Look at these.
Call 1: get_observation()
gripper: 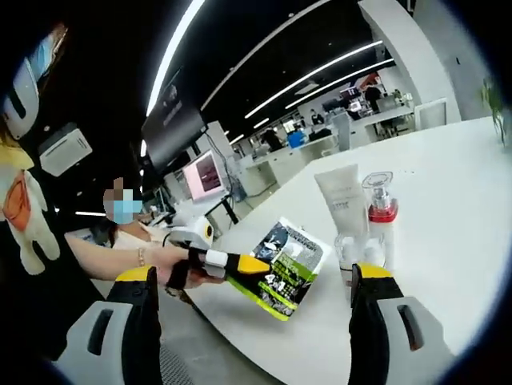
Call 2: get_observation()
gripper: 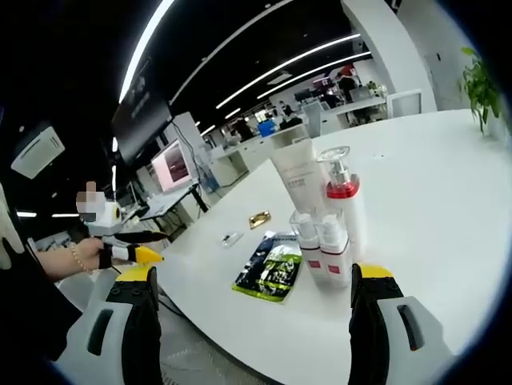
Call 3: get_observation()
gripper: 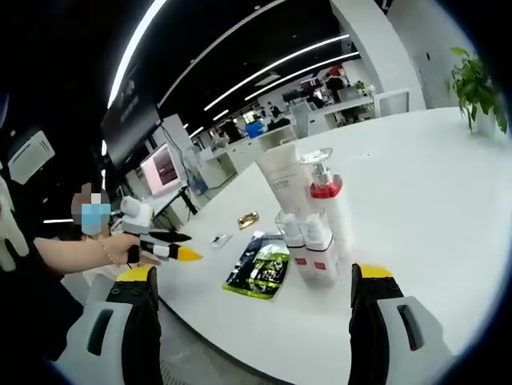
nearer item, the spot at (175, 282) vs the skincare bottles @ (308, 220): The skincare bottles @ (308, 220)
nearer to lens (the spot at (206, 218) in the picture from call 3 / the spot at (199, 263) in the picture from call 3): The spot at (199, 263) in the picture from call 3
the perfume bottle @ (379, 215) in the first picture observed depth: 0.156 m
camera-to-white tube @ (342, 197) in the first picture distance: 0.194 m
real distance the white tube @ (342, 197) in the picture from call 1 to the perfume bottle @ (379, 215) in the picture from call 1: 0.054 m
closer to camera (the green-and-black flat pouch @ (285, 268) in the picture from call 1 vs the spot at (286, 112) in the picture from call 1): The green-and-black flat pouch @ (285, 268) in the picture from call 1
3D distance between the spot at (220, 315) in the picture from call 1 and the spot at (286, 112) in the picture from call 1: 5.575 m
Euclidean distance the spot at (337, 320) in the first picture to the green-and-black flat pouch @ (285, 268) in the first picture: 0.124 m
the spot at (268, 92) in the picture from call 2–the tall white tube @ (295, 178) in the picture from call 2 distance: 5.886 m
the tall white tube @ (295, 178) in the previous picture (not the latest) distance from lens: 0.210 m
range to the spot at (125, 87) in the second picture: 1.529 m
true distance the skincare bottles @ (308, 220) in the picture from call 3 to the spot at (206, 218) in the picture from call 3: 0.554 m
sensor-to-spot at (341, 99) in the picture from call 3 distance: 2.819 m
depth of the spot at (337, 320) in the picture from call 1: 0.171 m
